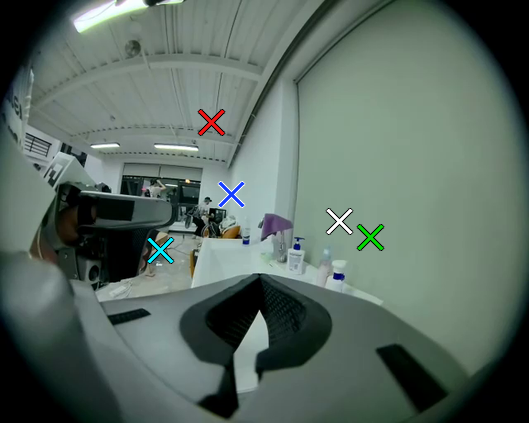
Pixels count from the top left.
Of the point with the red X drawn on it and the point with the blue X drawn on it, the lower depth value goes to the point with the red X drawn on it.
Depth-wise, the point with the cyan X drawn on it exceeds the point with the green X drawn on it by 1.76 meters.
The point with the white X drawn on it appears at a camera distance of 0.62 meters.
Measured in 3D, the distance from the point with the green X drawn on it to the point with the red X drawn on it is 3.13 meters.
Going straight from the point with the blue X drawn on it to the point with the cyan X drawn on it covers 2.34 meters.
